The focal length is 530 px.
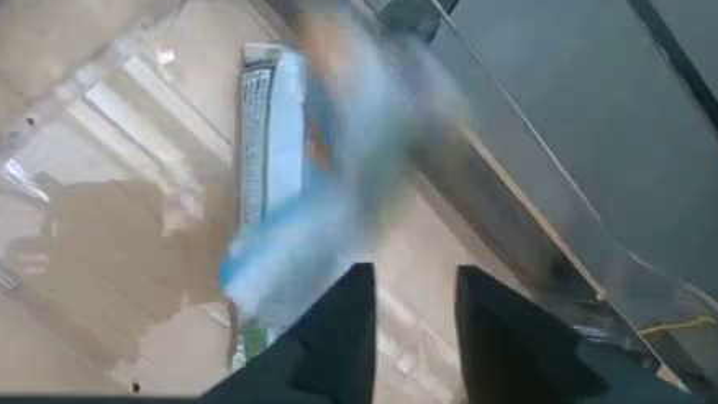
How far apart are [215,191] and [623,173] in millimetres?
1536

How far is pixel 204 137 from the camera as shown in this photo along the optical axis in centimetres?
22.2

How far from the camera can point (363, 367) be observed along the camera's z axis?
87 mm

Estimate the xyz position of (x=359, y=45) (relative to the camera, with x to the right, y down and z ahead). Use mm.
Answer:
(0, -66, 225)

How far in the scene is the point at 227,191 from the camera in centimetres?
22.4

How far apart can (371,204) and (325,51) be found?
2.72 inches

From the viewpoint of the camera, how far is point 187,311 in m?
0.217

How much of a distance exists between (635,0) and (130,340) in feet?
5.897

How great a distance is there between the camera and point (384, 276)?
25.0cm

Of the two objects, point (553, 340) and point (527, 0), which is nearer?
point (553, 340)

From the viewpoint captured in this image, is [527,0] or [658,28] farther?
[658,28]

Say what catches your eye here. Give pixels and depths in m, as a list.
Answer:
- blue granola bar [286, 248]: 0.209 m
- pale bar [259, 138]: 0.208 m

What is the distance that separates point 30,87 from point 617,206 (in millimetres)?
1567

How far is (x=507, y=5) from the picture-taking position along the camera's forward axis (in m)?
1.338

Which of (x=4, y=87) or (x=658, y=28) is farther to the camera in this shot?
(x=658, y=28)

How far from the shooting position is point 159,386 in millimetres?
212

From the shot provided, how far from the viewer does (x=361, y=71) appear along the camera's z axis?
0.740 feet

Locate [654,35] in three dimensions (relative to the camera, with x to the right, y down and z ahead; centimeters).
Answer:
(92.0, -51.7, 163.3)
